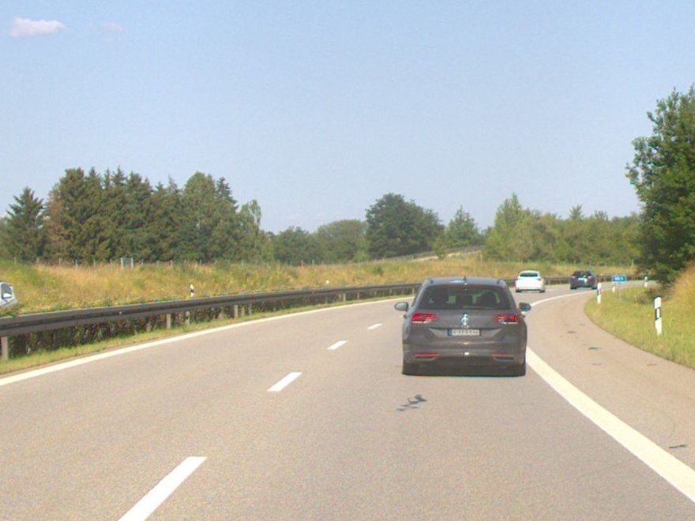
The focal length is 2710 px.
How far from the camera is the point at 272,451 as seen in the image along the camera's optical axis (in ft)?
72.8

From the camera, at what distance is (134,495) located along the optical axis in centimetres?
1800

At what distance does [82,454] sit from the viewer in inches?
858

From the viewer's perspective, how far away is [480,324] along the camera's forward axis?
36563mm

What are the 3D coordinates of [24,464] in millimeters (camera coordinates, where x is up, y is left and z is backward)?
(-1542, 2457, -20610)

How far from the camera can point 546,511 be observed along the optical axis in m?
17.2

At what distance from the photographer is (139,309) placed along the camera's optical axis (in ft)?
185

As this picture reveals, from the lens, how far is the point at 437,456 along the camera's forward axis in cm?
2196

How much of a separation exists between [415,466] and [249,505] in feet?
12.0

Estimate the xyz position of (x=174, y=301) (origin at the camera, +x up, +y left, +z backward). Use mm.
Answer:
(-927, 3904, -61077)

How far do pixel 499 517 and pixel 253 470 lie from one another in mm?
3936

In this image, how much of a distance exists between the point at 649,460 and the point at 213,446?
3818 millimetres

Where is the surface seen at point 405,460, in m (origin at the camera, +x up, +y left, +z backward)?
(-1.57, -0.46, -21.27)

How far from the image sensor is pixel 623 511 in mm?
17237

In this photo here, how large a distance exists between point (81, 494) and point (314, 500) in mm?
1611

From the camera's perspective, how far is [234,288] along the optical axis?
75561 millimetres

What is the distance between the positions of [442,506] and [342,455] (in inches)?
177
